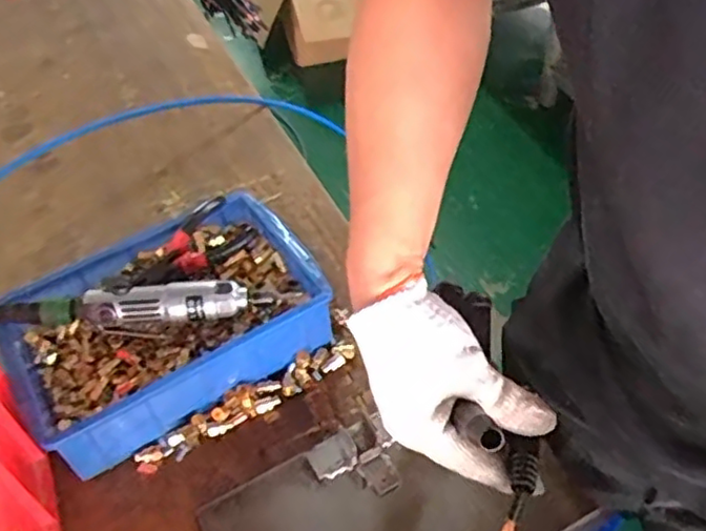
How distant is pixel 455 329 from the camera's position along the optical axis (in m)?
0.427

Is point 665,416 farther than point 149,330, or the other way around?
point 149,330

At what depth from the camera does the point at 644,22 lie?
27.1 centimetres

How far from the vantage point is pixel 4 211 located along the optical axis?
0.896m

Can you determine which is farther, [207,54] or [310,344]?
[207,54]

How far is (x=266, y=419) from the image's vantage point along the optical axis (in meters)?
0.668

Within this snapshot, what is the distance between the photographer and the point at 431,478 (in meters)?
0.599

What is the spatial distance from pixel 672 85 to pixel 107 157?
34.02 inches

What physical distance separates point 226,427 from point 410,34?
40.9 centimetres

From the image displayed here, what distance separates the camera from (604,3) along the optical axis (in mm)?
279

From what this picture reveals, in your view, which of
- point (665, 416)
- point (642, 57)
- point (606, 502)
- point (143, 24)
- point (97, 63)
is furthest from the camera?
point (143, 24)

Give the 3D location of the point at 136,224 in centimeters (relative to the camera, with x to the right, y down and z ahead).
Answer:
(-28.1, -5.3, 89.3)

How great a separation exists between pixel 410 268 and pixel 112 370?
36.7cm

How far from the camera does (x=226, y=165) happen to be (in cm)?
94.4

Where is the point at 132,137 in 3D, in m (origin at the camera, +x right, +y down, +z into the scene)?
(-0.322, -0.188, 1.009)

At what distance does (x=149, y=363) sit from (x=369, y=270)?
1.084 feet

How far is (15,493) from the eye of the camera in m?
0.531

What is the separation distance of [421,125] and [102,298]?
14.80 inches

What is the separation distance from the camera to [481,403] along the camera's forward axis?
1.384ft

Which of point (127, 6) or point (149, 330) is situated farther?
point (127, 6)

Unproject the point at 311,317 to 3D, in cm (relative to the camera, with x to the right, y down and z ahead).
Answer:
(-4.0, 5.0, 66.4)

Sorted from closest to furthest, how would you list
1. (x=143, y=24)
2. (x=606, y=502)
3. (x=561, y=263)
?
(x=561, y=263) → (x=606, y=502) → (x=143, y=24)

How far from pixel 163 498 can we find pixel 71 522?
80mm
